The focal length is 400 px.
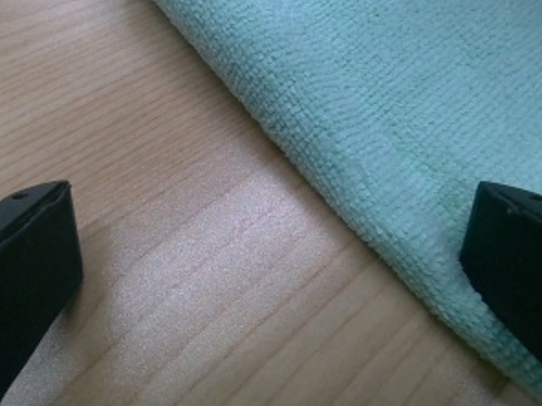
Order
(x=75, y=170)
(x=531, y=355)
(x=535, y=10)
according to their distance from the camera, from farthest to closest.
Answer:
(x=535, y=10) → (x=75, y=170) → (x=531, y=355)

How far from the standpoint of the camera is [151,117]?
0.112m

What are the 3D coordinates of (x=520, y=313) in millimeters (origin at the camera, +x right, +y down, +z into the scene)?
(45, 20, 75)

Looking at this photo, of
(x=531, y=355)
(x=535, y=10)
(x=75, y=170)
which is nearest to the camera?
(x=531, y=355)

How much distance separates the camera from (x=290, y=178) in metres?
0.108

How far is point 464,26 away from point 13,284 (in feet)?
0.425

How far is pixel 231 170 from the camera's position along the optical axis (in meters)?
0.108

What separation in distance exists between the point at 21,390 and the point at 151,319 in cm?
3.1

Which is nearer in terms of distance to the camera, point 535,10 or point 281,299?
point 281,299

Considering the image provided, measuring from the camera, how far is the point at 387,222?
0.291ft

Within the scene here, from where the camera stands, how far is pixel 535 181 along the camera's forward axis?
99 millimetres

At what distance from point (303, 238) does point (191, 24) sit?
0.061 metres

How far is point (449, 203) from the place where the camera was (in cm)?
9.4

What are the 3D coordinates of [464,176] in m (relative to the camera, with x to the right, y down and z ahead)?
(0.046, -0.006, 0.098)

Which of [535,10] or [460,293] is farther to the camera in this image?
[535,10]

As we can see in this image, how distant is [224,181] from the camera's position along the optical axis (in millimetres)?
106

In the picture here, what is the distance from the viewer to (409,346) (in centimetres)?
9.4

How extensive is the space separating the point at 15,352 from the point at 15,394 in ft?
0.091

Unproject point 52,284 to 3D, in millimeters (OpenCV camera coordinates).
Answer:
(-42, 16, 74)

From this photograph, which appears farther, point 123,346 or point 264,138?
point 264,138

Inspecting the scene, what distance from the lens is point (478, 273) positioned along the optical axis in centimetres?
8.4

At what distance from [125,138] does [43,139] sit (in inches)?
0.90

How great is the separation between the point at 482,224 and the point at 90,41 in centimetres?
12.0
